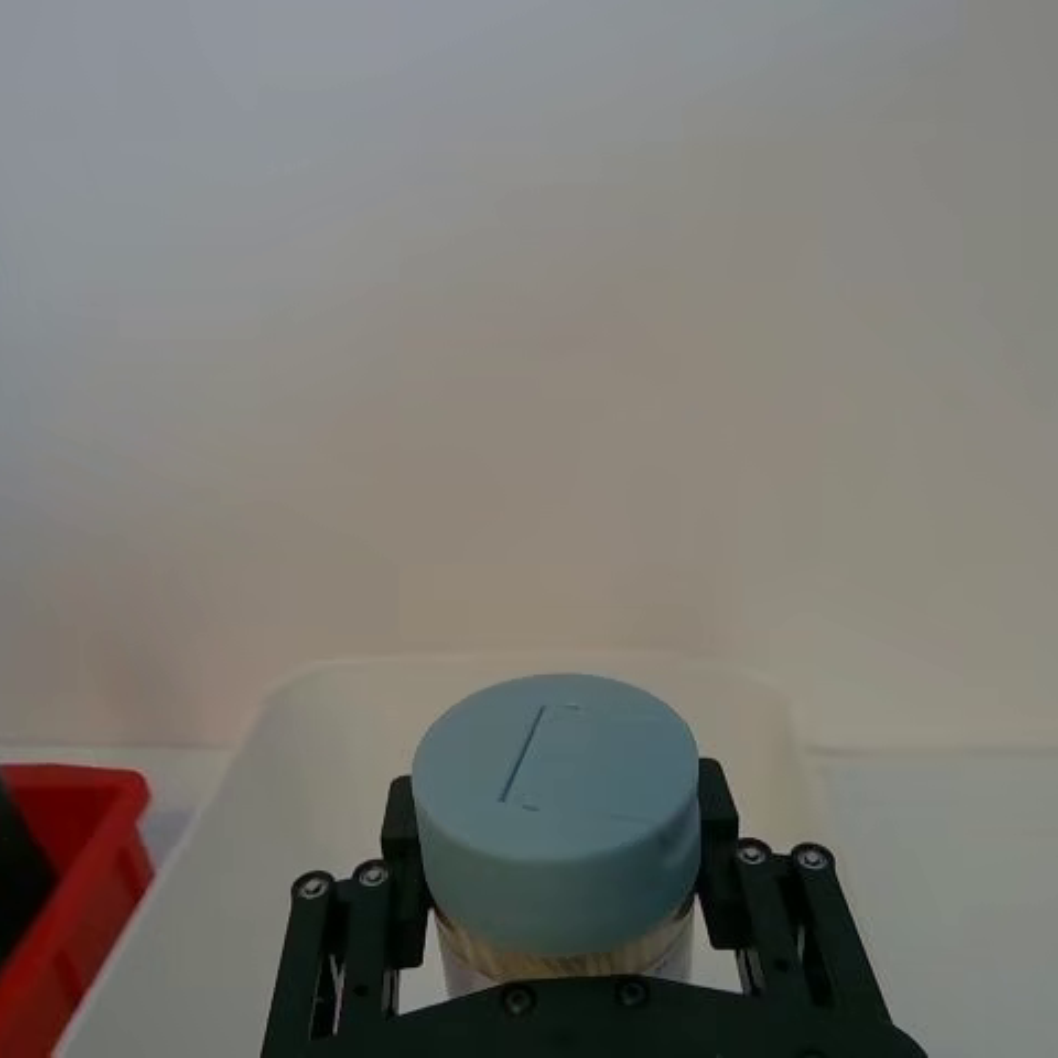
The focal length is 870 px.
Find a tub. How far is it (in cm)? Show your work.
Location: (556, 776)
Edges: (419, 840), (700, 821)
Size in pixels = √((700 - 419)² + (840 - 821)²) = 282 px
Real size ≈ 4.2 cm
Depth = focal length · real size / size in pixels = 870 · 4.2 / 282 = 13.0 cm
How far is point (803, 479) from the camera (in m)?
0.38
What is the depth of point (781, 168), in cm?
31.7
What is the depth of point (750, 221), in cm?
32.7
